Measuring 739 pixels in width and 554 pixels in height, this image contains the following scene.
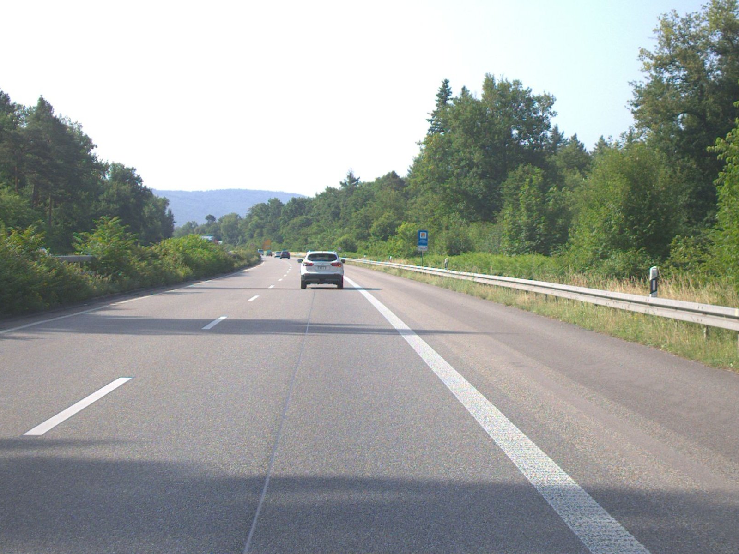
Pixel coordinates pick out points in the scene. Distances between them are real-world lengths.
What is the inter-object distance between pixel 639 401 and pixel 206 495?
7.21m

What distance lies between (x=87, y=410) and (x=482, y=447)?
4172 mm

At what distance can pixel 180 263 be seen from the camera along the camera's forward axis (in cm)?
6989

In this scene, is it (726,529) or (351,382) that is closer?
(726,529)

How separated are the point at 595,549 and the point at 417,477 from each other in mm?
2730

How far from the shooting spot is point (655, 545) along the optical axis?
8.22 m

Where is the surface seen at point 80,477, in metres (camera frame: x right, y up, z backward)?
(-1.90, -1.31, -10.39)

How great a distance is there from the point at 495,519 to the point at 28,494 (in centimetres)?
287

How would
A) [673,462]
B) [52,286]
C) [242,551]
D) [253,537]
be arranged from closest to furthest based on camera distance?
1. [242,551]
2. [253,537]
3. [673,462]
4. [52,286]

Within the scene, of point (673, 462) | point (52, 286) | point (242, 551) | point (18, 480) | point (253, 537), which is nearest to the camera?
point (242, 551)

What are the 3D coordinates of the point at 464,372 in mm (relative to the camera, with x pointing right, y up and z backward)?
(1160, -1164, -19405)

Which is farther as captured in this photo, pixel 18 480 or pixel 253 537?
pixel 18 480

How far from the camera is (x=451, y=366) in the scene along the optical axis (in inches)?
799

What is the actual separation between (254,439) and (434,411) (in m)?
2.73

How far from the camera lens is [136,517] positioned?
8.83 meters

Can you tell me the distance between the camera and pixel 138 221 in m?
59.4

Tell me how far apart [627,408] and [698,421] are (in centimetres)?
128

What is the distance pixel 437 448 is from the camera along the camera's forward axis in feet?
39.5

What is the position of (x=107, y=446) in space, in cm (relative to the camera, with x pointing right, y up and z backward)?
(-198, -127, -1197)

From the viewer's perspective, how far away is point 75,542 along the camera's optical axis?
8049 millimetres

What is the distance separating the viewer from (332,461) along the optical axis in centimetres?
1132

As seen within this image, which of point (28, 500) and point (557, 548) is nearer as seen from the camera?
point (557, 548)

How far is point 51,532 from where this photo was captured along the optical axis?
27.5ft
